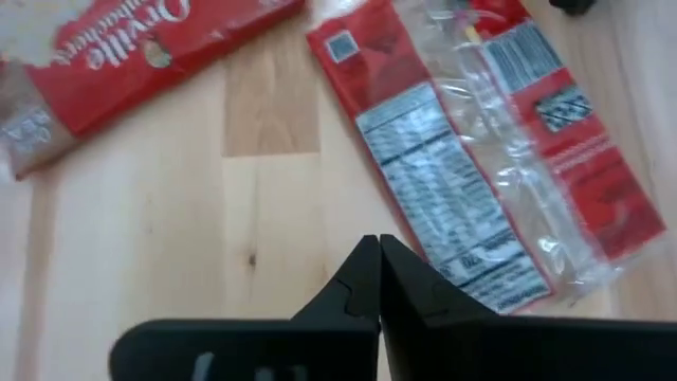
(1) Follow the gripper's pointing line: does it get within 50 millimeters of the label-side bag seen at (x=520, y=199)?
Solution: no
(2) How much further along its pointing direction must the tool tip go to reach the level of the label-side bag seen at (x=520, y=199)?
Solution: approximately 51 millimeters
